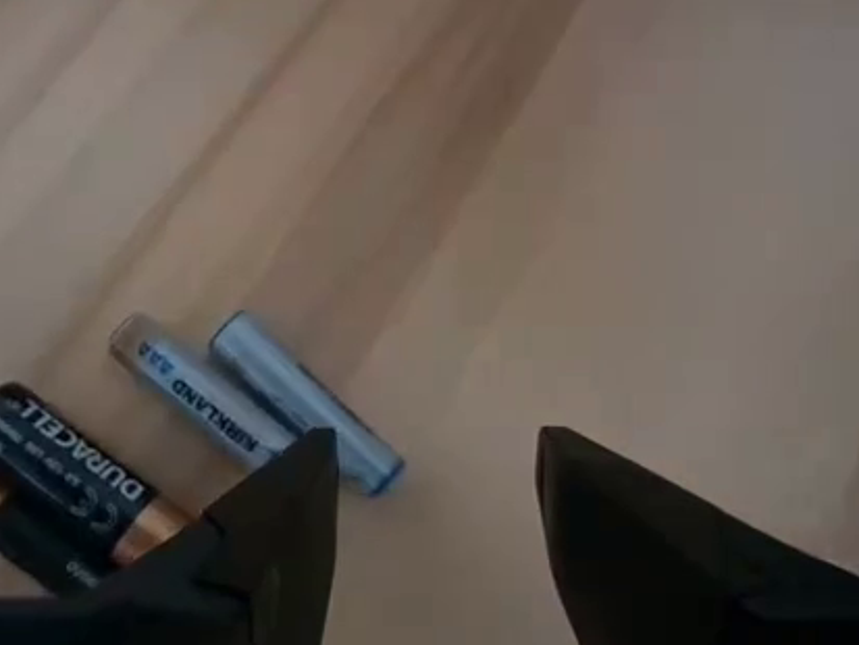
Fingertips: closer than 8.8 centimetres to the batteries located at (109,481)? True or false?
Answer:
true
